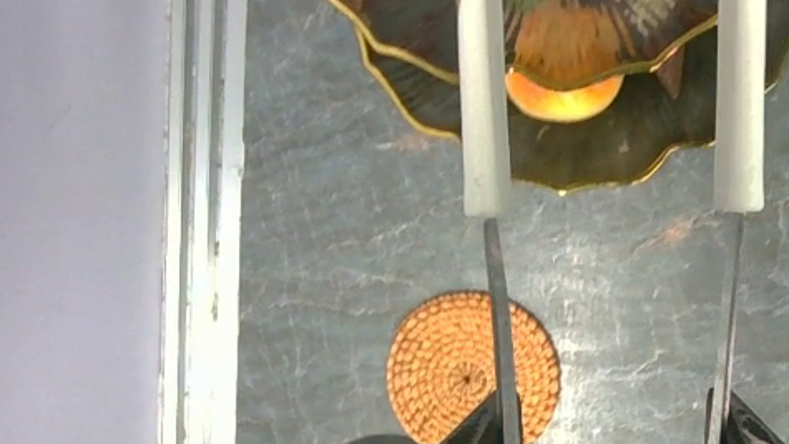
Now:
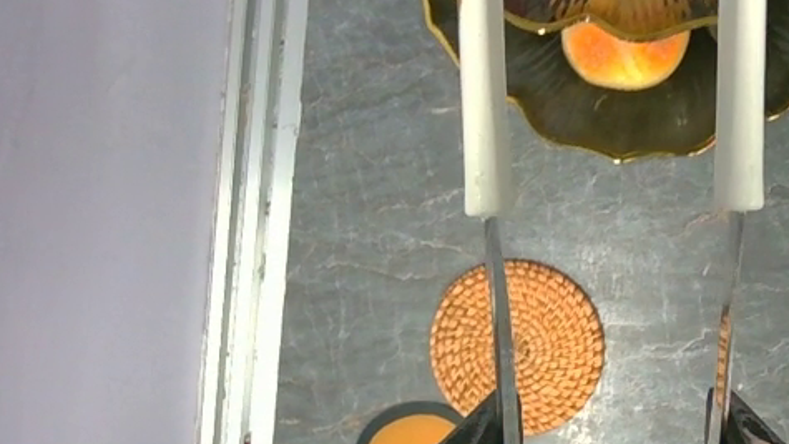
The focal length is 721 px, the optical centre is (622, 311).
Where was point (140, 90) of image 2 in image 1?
[77, 139]
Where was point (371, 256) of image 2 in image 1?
[323, 294]
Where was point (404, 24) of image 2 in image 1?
[344, 61]
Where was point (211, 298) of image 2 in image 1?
[165, 341]
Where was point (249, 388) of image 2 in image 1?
[208, 429]
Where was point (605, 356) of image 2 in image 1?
[561, 382]
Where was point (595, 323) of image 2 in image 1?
[549, 350]
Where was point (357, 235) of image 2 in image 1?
[308, 273]
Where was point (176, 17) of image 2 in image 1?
[111, 62]
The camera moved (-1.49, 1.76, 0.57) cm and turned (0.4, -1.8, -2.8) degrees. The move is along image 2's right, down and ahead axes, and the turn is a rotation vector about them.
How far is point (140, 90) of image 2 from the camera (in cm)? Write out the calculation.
Same point in image 1: (77, 139)
Lens distortion: too large to triangulate
Depth ≈ 40.8 cm
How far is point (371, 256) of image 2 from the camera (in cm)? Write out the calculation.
Same point in image 1: (323, 294)
Lens distortion: small
With the camera's turn undone = (323, 294) rotated by (-0.4, 1.8, 2.8) degrees = (350, 285)
Parallax in y = 285 − 256 = 29 px
Pixels from centre = 285 − 311 = -26 px
Depth = (focal length × move down − pixels from centre × move ahead) ÷ parallax = (721 × 1.76 − (-26) × 0.57) ÷ 29 = (1268.96 − (-14.82)) ÷ 29 = 1283.78 ÷ 29 = 44.3 cm
